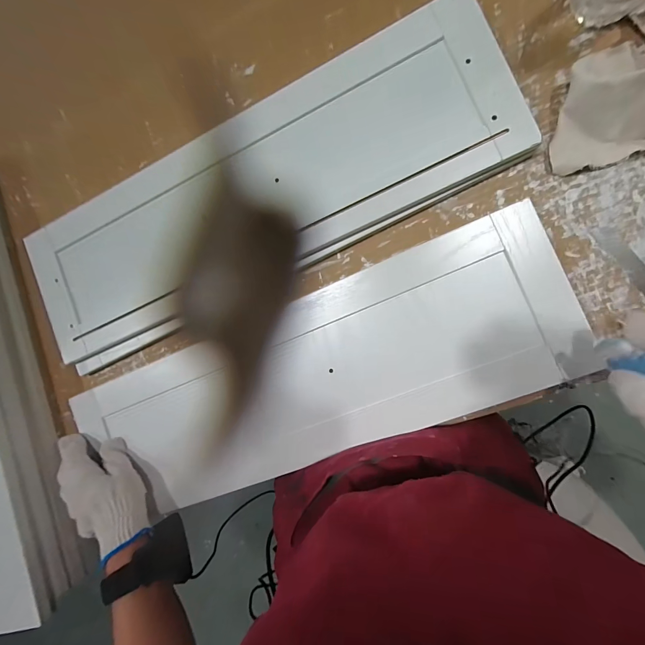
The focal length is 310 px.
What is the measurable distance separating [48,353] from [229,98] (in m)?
0.41

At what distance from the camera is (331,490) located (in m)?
0.29

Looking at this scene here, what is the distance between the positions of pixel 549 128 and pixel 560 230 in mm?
103

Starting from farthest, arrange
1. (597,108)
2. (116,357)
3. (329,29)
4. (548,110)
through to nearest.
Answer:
(116,357)
(329,29)
(548,110)
(597,108)

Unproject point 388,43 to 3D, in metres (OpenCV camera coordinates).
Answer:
(0.070, -0.292, 0.330)

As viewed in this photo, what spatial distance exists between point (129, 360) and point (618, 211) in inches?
22.37

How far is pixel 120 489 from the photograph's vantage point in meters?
0.34

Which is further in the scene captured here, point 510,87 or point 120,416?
point 120,416

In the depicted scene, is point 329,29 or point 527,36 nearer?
point 527,36

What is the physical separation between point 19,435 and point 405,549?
0.45m

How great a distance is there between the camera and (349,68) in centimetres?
33.9

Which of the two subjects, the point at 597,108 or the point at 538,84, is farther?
the point at 538,84

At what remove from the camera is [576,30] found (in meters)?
0.31

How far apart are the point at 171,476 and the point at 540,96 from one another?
1.949 feet

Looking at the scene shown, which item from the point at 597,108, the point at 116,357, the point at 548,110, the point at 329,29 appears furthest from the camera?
the point at 116,357

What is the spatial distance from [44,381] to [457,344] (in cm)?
52.4

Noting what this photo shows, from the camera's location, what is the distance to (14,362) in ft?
1.31

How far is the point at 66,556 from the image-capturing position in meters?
0.41

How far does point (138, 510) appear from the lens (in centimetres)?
34.7

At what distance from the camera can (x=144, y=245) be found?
0.46 metres

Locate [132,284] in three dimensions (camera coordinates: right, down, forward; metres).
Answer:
(-0.275, -0.055, 0.455)

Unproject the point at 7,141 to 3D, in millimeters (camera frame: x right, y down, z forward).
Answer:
(-429, -246, 429)

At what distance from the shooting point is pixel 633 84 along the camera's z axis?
26.5cm
